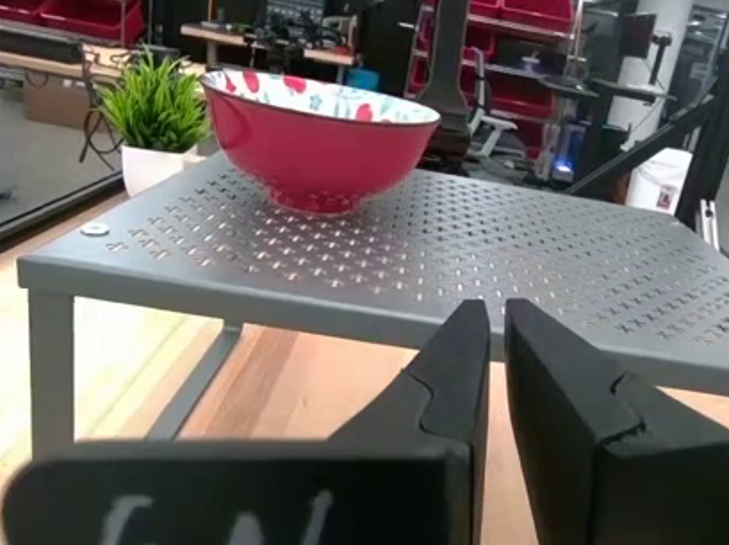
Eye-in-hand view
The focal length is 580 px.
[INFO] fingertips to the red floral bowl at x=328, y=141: 15.7 centimeters
